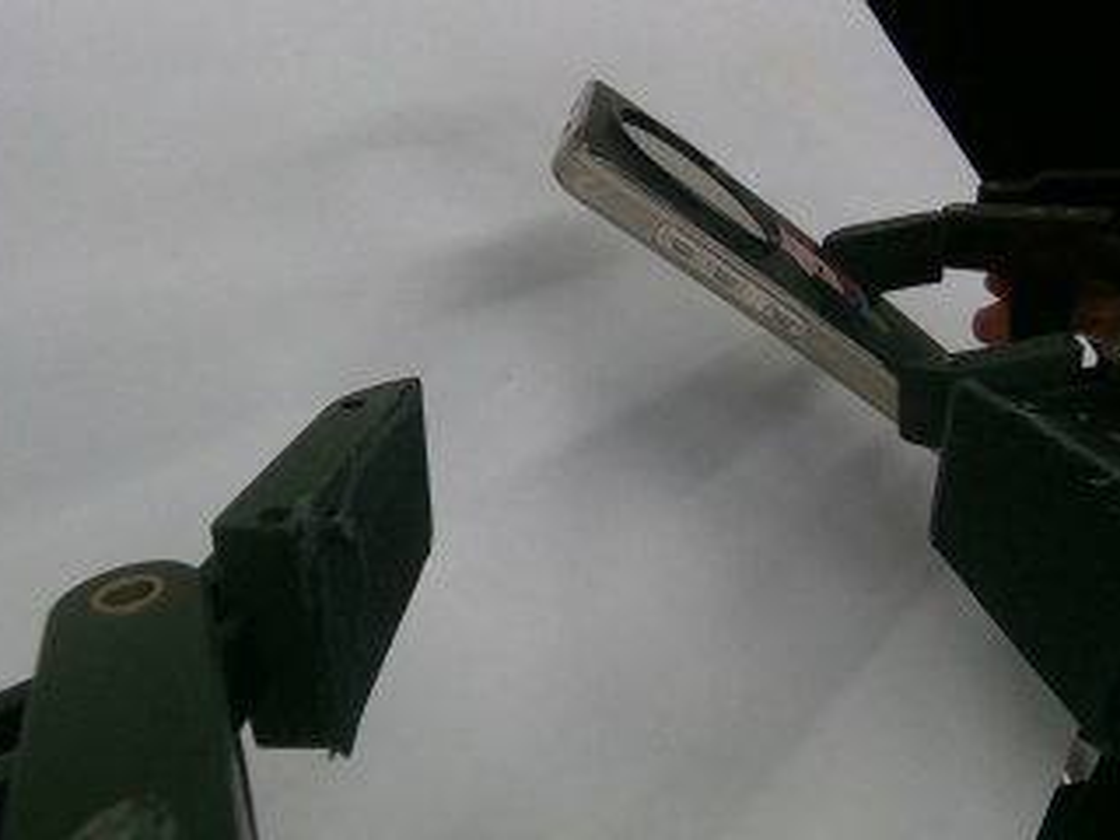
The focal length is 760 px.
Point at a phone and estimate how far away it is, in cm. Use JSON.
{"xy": [638, 176], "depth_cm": 16.7}
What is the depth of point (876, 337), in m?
0.201
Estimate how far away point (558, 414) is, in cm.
23.9
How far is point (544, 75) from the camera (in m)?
0.294
